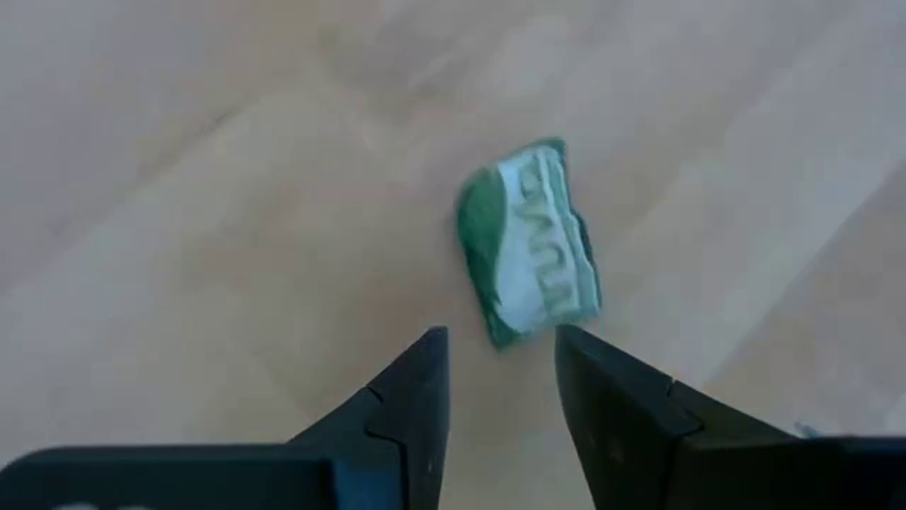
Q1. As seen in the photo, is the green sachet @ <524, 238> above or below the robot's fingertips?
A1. In the photo, the green sachet @ <524, 238> is above the robot's fingertips.

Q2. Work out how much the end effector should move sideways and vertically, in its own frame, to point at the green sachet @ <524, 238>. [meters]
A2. Move the gripper 0.006 meters to the right and 0.022 meters up.

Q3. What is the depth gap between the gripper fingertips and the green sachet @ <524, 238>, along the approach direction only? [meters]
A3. 0.010 meters or so.

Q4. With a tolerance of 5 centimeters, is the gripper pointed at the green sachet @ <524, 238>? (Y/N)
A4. Y

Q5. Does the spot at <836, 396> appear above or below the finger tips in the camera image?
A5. The spot at <836, 396> appears below the finger tips in the camera image.

